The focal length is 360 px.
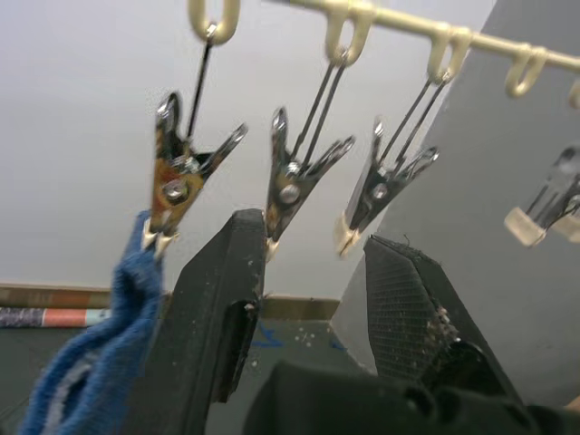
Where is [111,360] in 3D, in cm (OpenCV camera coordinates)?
(-5.2, 4.3, 10.3)

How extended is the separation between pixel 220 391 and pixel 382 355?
0.039 metres

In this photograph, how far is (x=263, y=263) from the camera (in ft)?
0.248

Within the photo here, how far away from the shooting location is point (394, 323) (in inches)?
3.23

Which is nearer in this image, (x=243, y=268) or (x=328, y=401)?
(x=328, y=401)

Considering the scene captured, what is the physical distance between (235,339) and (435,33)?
0.609 ft

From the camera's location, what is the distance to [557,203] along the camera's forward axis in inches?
8.30

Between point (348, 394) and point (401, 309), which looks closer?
point (348, 394)

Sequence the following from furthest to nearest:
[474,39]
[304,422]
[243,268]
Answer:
[474,39] > [243,268] > [304,422]

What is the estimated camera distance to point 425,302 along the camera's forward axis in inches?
2.84

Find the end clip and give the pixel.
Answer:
(171,178)

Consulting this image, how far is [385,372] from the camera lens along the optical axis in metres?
0.079

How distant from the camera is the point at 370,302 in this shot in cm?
9.7

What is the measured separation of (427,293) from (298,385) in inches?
1.39

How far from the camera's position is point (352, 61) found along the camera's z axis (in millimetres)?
188

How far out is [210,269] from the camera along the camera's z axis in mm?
73

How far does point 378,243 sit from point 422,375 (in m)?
0.039

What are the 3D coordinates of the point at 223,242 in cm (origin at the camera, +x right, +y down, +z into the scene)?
(-1.5, 0.6, 8.2)
